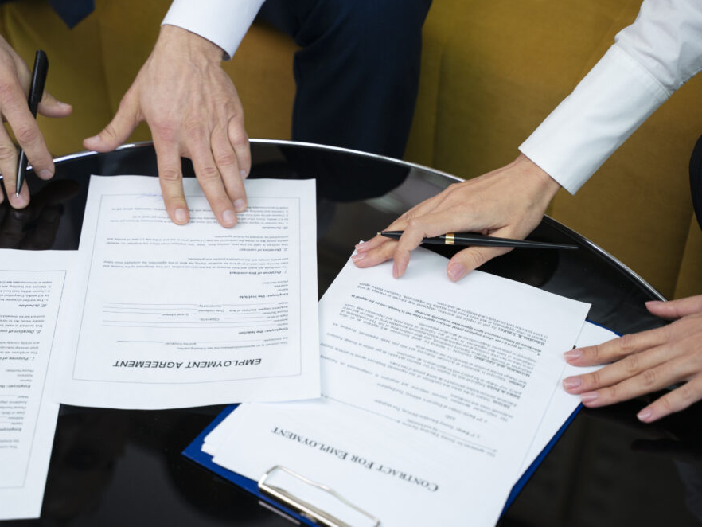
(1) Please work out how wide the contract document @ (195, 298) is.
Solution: 7.6 inches
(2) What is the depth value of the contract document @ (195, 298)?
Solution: 29.3 inches
